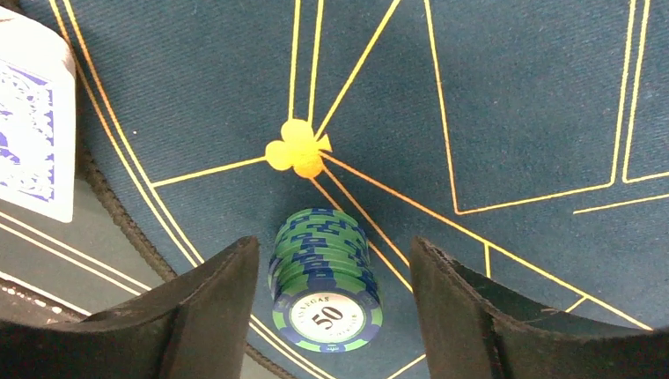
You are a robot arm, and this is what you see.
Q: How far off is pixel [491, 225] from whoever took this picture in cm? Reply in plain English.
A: Somewhere near 15.7 cm.
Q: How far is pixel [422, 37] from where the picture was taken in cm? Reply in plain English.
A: I'd estimate 12.2 cm.
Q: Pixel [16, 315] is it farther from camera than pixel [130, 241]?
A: yes
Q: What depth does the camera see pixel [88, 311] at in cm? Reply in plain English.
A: Somewhere near 20.6 cm.
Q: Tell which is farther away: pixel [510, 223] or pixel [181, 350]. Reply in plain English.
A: It's pixel [510, 223].
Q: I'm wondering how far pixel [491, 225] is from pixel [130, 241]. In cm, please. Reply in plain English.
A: It's about 15.9 cm.
